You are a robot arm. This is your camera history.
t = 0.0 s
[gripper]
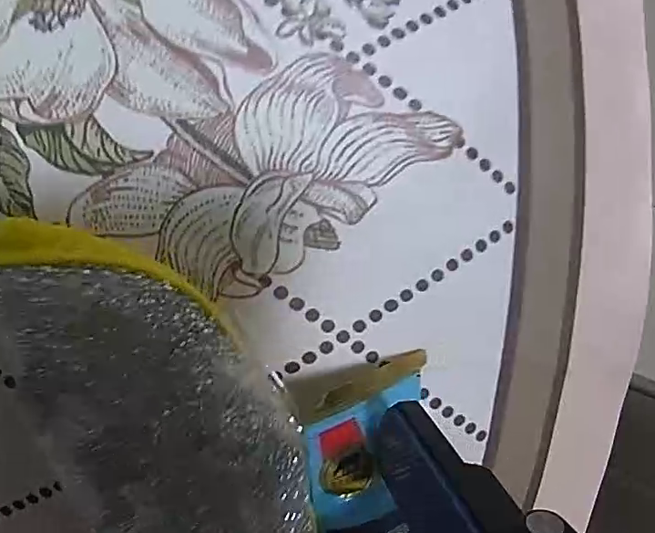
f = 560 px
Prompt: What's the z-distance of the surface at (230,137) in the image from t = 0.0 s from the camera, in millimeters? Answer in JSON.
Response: {"estimate_mm": 125}

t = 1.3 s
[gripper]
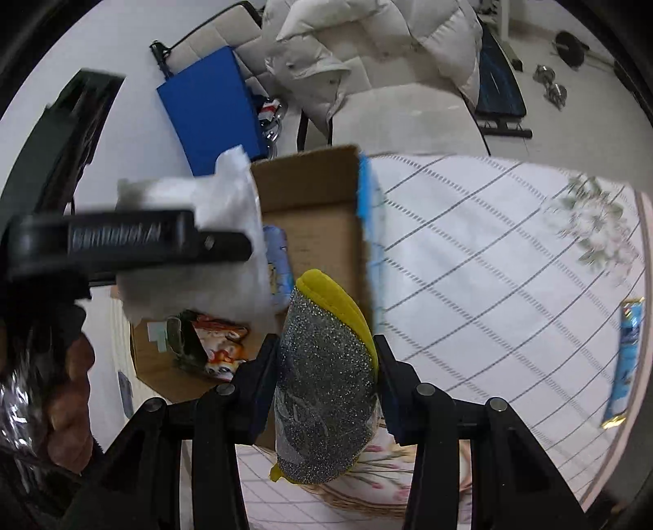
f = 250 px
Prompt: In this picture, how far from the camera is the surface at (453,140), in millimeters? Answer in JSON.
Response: {"estimate_mm": 498}

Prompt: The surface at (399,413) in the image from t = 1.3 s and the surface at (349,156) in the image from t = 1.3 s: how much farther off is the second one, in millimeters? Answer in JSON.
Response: {"estimate_mm": 112}

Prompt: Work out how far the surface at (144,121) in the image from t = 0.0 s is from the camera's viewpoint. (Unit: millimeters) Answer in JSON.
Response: {"estimate_mm": 120}

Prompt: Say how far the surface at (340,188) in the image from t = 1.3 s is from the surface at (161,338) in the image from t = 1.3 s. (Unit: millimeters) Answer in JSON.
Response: {"estimate_mm": 340}

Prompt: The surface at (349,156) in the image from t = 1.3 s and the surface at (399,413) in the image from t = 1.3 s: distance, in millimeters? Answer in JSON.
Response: {"estimate_mm": 176}

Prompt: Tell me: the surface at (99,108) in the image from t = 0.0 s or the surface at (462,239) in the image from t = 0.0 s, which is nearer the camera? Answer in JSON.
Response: {"estimate": "surface at (99,108) in the image from t = 0.0 s"}

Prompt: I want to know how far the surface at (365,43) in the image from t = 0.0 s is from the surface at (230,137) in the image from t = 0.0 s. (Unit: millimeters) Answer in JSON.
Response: {"estimate_mm": 41}

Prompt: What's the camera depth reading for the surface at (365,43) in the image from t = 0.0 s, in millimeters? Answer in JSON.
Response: {"estimate_mm": 130}

